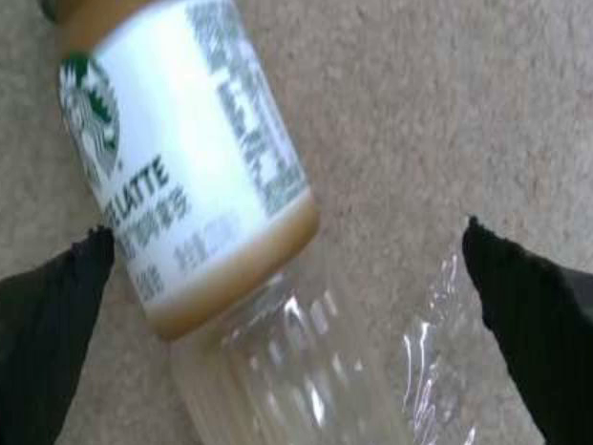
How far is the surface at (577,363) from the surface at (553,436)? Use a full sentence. The segment joining the surface at (577,363) and the surface at (553,436) has a length of 15 millimeters.
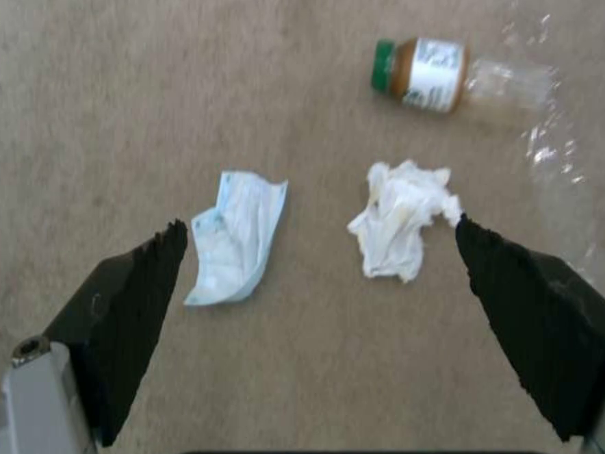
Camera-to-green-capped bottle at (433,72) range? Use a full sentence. Measured from the camera, the green-capped bottle at (433,72) is 314 millimeters away.
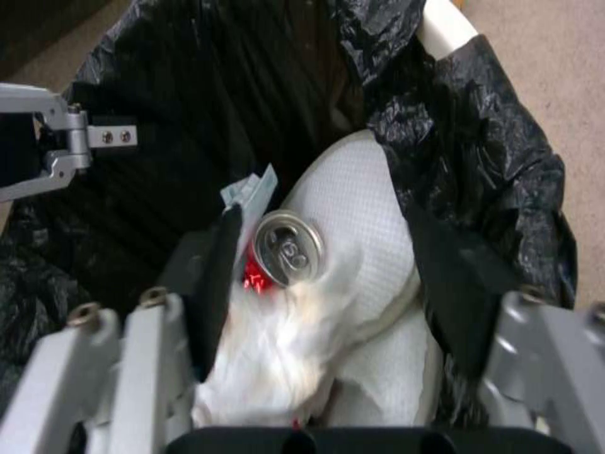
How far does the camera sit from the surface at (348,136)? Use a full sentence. Relative to the camera, the surface at (348,136) sits at a depth of 217 millimeters.
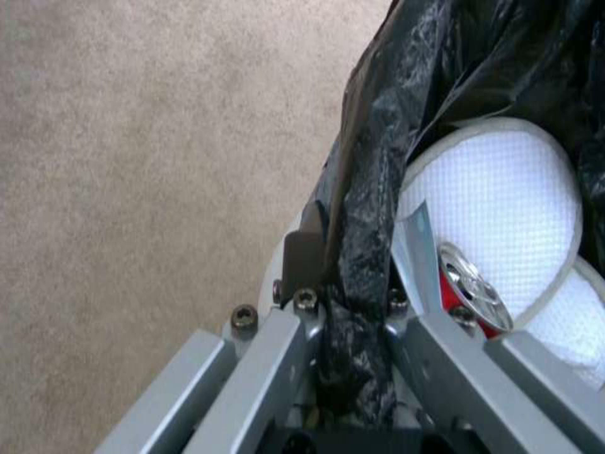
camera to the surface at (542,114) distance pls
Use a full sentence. Along the camera's viewing axis, the surface at (542,114) is 180 millimeters out.
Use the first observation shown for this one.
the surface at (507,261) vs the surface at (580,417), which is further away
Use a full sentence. Comparing how far the surface at (507,261) and the surface at (580,417) are from the camera, the farther is the surface at (507,261).
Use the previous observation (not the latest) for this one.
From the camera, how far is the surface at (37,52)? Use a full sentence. Relative to the camera, the surface at (37,52) sits at a depth of 730 millimeters.
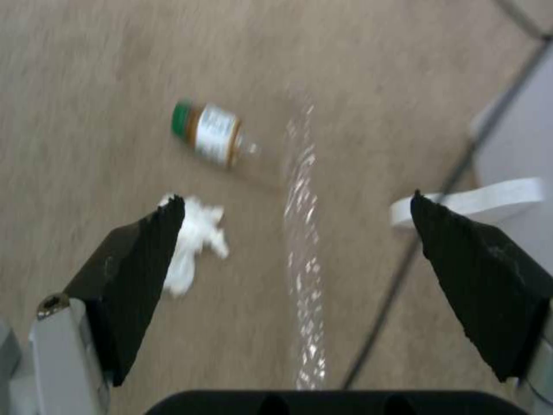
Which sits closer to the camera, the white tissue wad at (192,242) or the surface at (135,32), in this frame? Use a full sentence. Looking at the white tissue wad at (192,242) and the surface at (135,32), what sits nearer the lens is the white tissue wad at (192,242).
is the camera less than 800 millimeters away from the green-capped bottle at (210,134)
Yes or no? yes
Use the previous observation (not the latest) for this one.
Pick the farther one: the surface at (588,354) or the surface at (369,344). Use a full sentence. Comparing the surface at (369,344) and the surface at (588,354), the more distant object is the surface at (588,354).
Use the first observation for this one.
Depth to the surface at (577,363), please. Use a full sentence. From where the picture was taken, the surface at (577,363) is about 97 millimeters away.
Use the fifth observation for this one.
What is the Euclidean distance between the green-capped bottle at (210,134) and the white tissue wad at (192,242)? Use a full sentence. The vector from the green-capped bottle at (210,134) to the white tissue wad at (192,242) has a length of 102 millimeters.
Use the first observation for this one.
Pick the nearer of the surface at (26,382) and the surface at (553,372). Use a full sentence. Comparing the surface at (26,382) with the surface at (553,372), the nearer to the camera is the surface at (26,382).
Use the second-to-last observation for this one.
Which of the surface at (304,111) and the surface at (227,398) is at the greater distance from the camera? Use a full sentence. When the surface at (304,111) and the surface at (227,398) are compared by camera distance, the farther is the surface at (304,111).
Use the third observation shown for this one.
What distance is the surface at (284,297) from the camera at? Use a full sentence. The surface at (284,297) appears at a camera distance of 216 millimeters.
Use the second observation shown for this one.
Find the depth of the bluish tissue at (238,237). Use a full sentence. Looking through the camera, the bluish tissue at (238,237) is about 349 millimeters away.
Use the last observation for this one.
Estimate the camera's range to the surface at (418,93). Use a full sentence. The surface at (418,93) appears at a camera distance of 440 millimeters.
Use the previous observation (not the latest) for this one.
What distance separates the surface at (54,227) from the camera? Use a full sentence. From the lens, the surface at (54,227) is about 358 millimeters away.
